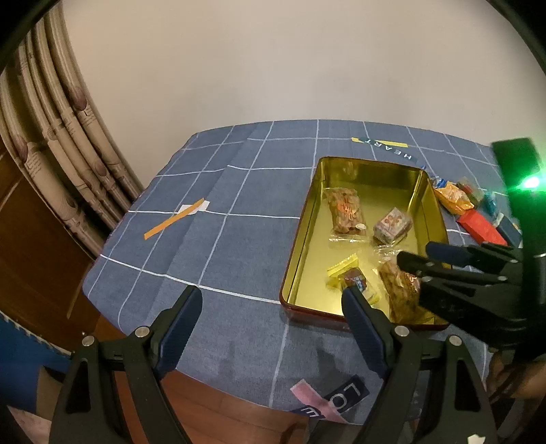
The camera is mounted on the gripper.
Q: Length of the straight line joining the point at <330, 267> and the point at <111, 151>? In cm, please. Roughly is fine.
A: Straight line: 104 cm.
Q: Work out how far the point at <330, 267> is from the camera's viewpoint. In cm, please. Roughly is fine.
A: It's roughly 22 cm from the lens.
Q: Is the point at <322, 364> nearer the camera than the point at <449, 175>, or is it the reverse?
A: It looks like the point at <322, 364> is nearer.
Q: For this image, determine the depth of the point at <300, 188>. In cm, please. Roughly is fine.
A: The camera is 34 cm from the point at <300, 188>.
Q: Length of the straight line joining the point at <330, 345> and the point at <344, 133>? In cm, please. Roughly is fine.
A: Around 45 cm, point to point.
